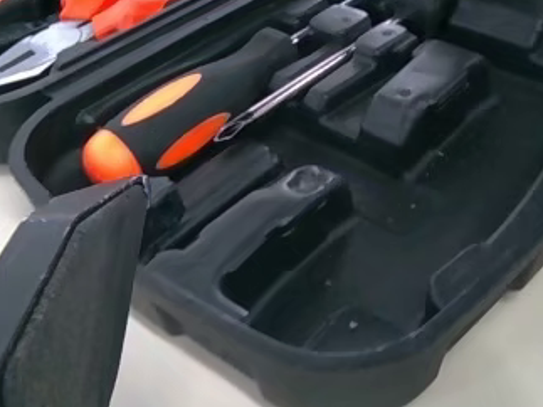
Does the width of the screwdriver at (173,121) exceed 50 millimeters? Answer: no
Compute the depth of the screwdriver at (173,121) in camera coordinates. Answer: 20.1 centimeters
